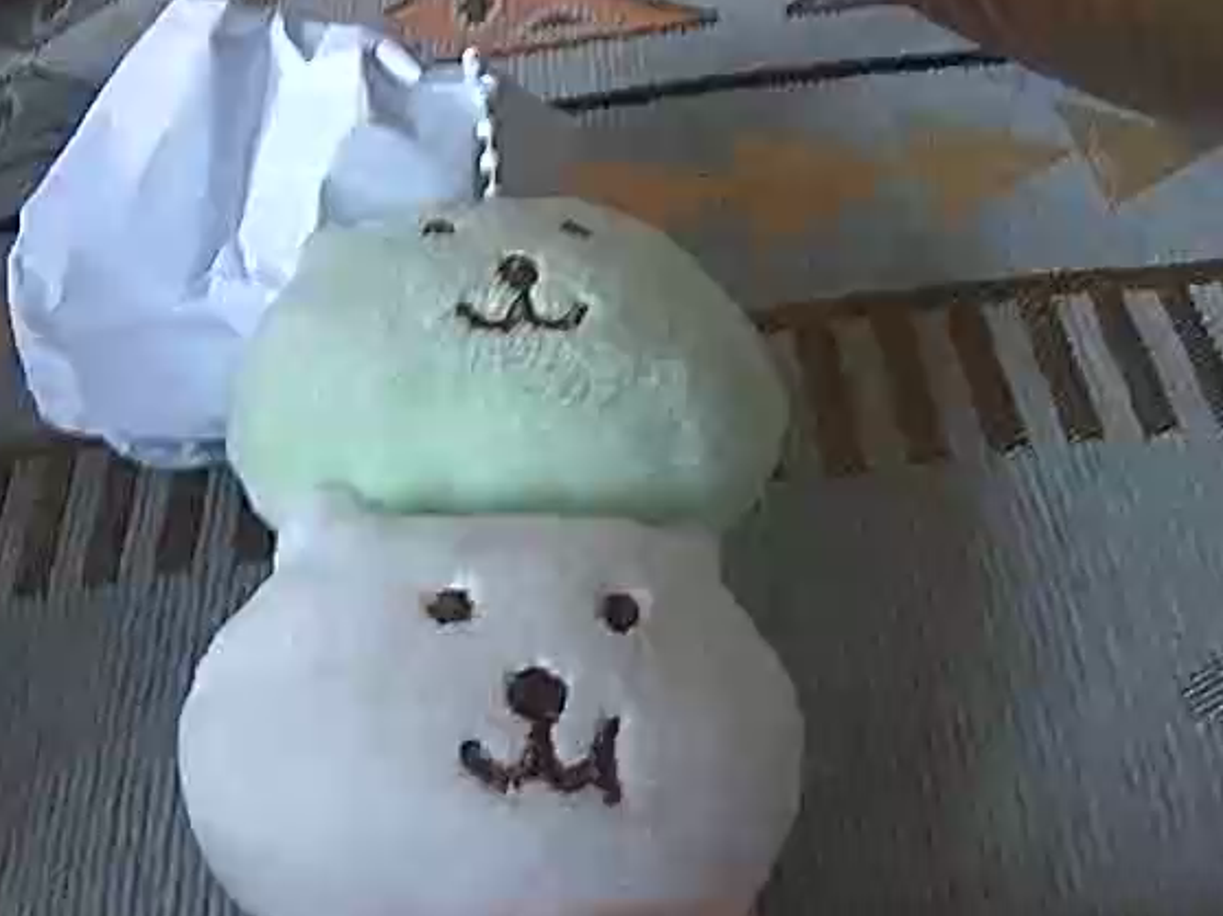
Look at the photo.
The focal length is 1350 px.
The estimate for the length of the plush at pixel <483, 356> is 5.0 cm.
